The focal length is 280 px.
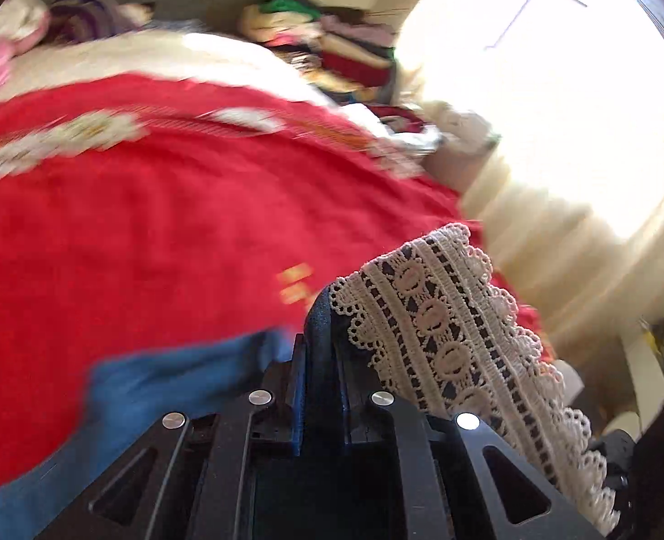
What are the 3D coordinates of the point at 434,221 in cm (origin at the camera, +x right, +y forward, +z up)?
(15.0, 38.5, 7.1)

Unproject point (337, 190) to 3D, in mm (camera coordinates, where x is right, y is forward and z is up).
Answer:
(6, 329, 96)

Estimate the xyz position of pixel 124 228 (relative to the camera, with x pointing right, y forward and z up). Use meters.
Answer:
(-0.147, 0.158, 0.030)

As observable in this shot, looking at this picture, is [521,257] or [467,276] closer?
[467,276]

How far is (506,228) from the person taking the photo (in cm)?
130.7

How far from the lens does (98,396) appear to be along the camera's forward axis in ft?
0.25

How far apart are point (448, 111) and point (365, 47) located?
2.165ft

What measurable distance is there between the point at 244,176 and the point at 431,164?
150.2 cm

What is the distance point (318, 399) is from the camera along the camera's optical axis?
0.10 meters

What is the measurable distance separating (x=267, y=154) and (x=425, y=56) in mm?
1664

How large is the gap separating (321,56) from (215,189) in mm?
1555

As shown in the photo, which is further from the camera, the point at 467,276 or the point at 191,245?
the point at 191,245

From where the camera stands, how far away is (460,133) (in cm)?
141.2

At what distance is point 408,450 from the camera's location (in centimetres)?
5.5

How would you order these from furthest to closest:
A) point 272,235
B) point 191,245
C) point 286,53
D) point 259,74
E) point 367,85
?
point 367,85 > point 286,53 > point 259,74 > point 272,235 > point 191,245

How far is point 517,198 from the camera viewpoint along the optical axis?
1.24 m

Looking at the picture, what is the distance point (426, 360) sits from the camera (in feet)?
0.30

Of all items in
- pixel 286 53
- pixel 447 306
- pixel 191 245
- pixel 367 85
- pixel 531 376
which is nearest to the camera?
pixel 531 376

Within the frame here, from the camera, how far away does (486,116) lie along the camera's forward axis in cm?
127.8

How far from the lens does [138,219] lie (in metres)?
0.17

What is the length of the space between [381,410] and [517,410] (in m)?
0.05

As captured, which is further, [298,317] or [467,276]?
[298,317]

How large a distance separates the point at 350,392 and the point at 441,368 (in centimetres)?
3.2
